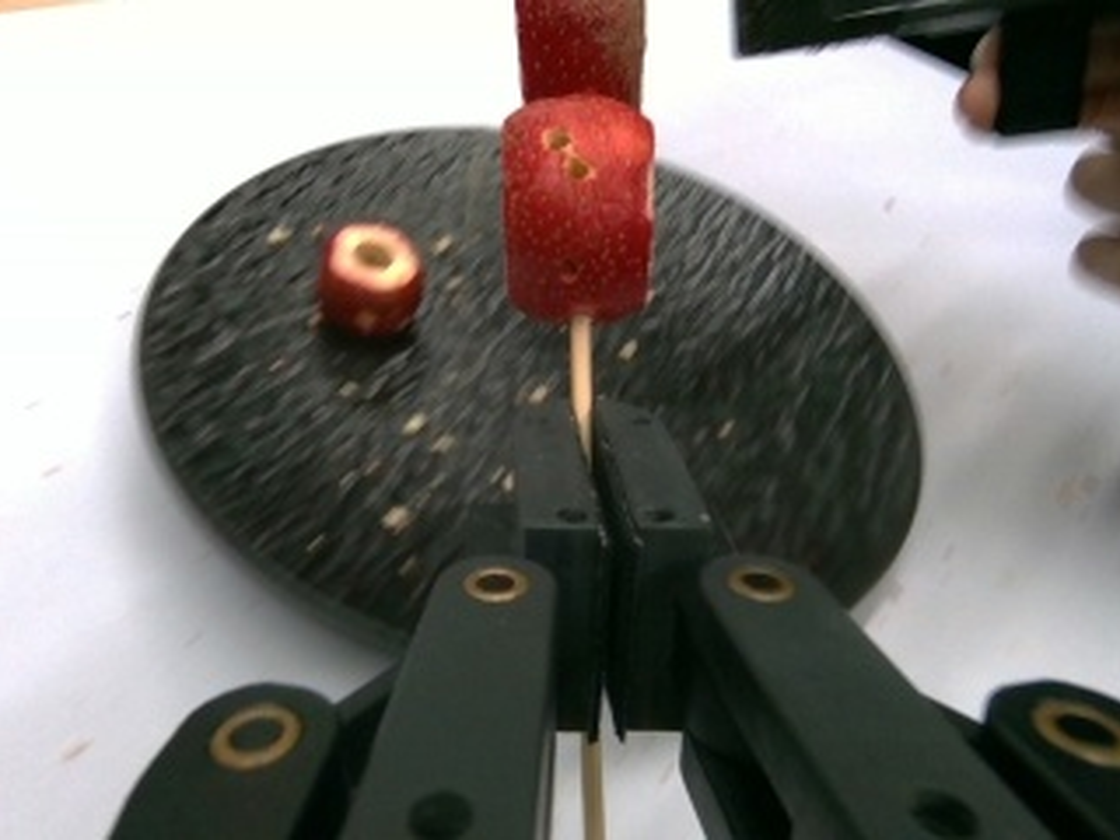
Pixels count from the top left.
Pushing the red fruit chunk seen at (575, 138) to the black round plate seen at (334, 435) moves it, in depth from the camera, farther
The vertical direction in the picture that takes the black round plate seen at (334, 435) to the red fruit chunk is up.
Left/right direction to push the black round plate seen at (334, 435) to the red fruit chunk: right.
